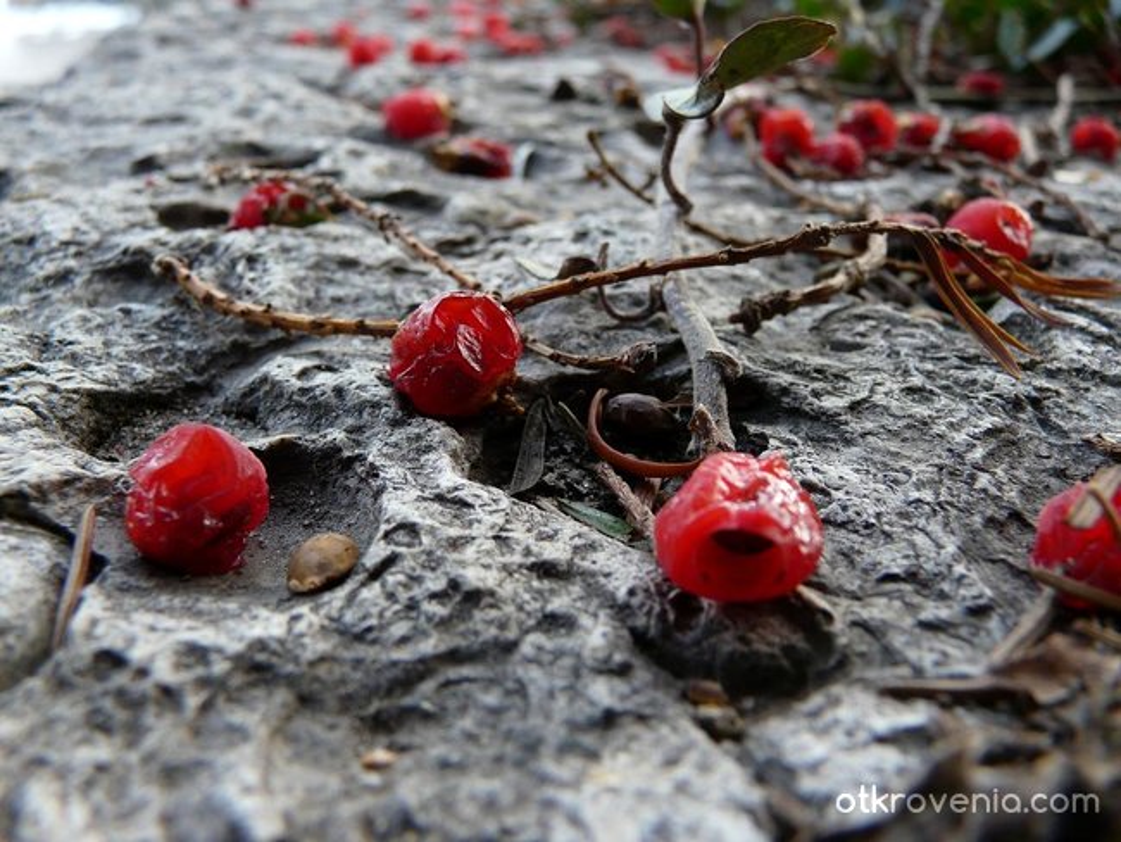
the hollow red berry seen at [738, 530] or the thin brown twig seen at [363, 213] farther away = thin brown twig
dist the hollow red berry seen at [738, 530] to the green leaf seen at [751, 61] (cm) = 4.2
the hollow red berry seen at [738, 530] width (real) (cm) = 1.1
